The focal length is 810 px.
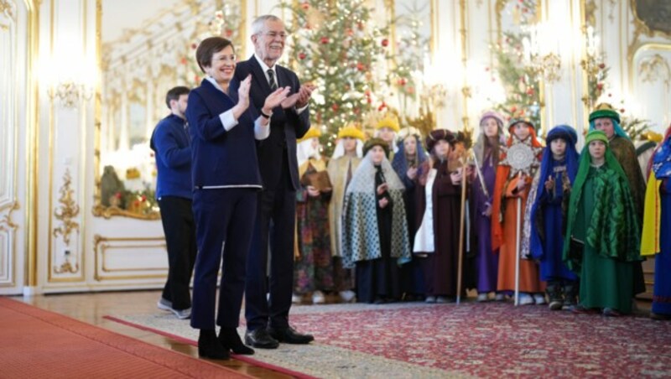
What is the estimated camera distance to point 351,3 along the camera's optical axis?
30.2 feet

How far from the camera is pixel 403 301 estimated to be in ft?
22.7

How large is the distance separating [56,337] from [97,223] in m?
4.70

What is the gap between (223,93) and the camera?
3674mm

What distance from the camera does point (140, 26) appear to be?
30.9 feet

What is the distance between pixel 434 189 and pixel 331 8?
128 inches

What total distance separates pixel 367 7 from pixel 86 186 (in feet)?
13.0

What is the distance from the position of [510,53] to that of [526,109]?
2.75 feet

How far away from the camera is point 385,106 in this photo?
30.1 ft

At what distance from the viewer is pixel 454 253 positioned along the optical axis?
6.64m

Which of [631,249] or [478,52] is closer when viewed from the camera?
[631,249]

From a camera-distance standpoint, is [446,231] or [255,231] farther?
[446,231]

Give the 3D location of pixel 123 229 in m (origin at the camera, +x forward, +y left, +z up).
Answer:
(9.06, 2.37, -0.45)

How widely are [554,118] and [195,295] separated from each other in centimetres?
602

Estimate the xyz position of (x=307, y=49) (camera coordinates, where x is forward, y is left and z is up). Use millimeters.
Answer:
(9172, 318, 1582)

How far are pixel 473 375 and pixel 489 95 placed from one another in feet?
23.1

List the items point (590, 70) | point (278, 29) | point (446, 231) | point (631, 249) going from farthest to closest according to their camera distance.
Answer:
1. point (590, 70)
2. point (446, 231)
3. point (631, 249)
4. point (278, 29)

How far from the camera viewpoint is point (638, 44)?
800cm

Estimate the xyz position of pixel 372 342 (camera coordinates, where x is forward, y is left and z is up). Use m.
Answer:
(4.03, -0.19, -0.76)

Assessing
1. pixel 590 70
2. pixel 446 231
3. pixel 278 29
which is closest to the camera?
pixel 278 29

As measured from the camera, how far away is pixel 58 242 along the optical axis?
343 inches

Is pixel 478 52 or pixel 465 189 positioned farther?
pixel 478 52

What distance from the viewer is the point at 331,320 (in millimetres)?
5203
